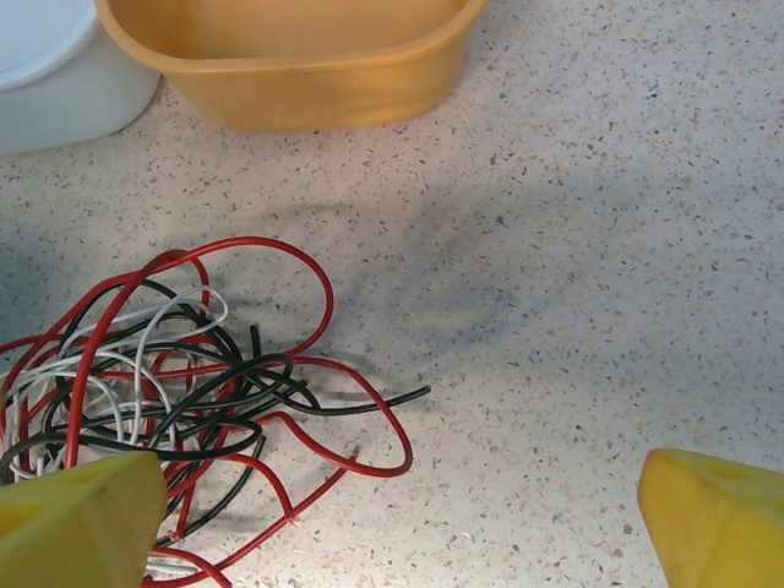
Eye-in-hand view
In this photo, is the gripper on the right or the left side of the orange plastic tub at (260, 64)?
right
Would moving right or moving left take the gripper toward the white tub at (71, 88)?
left
fingertips past the orange plastic tub at (260, 64) after moving the gripper 30cm forward? (yes/no)
yes
